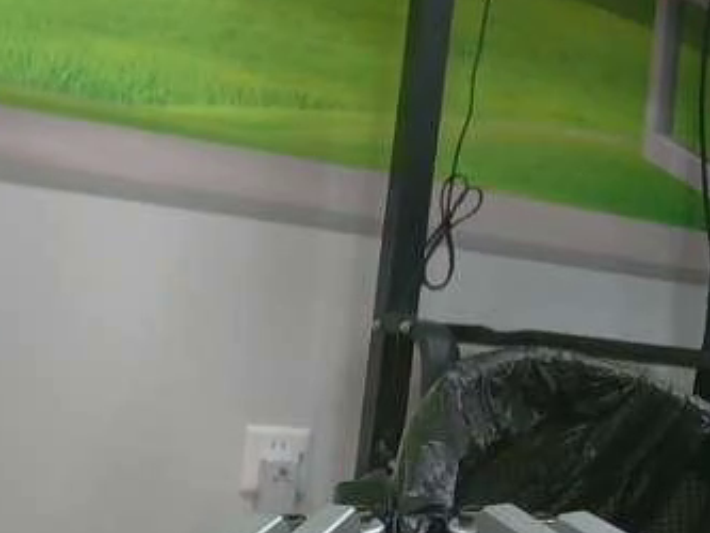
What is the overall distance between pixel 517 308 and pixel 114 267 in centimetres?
55.0

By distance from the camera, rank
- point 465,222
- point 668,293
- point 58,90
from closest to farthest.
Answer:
point 58,90 < point 465,222 < point 668,293

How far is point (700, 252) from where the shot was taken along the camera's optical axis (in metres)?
1.30

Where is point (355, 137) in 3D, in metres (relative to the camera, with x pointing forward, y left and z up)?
(1.106, -0.001, 0.167)

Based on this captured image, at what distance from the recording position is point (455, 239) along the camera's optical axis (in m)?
1.14

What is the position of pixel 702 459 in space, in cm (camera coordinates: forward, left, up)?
(29.5, -12.4, -6.9)

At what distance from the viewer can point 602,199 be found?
1240 millimetres

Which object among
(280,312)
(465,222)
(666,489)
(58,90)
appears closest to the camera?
(666,489)

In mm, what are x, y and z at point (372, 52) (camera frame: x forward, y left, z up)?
(1118, -23, 280)

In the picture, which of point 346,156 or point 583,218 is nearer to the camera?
point 346,156

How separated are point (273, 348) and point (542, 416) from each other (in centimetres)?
80.8

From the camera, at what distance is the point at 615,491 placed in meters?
0.29

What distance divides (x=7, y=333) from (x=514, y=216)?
67.9 cm

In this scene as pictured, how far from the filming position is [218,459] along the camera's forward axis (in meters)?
1.03

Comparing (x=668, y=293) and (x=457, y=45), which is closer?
(x=457, y=45)

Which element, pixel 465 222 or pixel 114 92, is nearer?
pixel 114 92

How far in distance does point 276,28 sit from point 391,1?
166 mm

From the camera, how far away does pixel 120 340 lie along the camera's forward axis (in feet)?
3.27

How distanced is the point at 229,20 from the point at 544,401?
34.77 inches

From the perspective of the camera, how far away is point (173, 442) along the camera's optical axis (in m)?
1.01

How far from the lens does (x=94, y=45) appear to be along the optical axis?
0.99 meters

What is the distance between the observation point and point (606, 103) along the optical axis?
124.7cm

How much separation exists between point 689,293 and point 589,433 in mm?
1106
